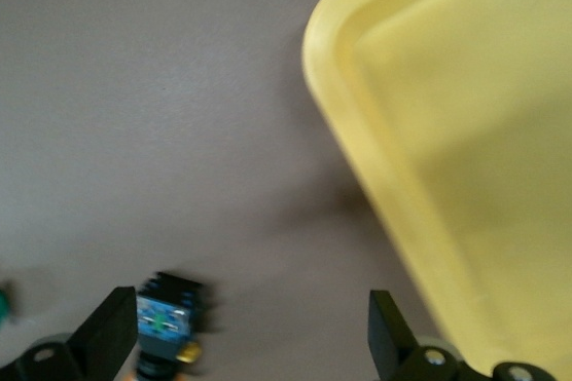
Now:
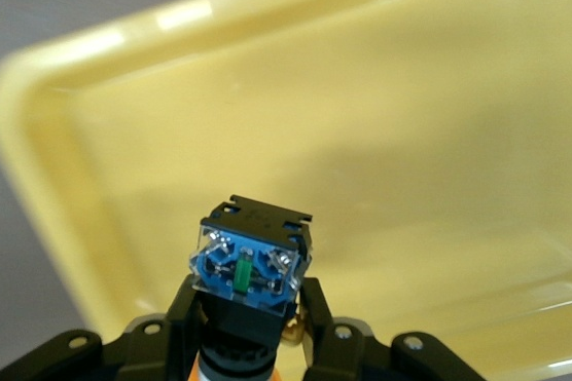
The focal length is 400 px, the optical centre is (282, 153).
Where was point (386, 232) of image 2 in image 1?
out of view
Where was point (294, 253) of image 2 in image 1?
moved
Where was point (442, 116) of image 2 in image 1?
out of view
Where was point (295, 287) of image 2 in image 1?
moved
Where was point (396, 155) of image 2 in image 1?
out of view
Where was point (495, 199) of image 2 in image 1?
out of view
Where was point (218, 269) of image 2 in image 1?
moved
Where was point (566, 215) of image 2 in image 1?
out of view
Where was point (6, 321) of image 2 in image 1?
[294, 304]
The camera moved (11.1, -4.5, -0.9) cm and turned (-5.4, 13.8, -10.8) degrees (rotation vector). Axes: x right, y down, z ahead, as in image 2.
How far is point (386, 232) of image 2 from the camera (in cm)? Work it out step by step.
Match in image 1: out of view, so can't triangulate
Depth by eye ≈ 24.1 cm
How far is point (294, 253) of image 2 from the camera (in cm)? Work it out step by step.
Match in image 1: it moved, so can't triangulate
Depth by eye ≈ 12.4 cm
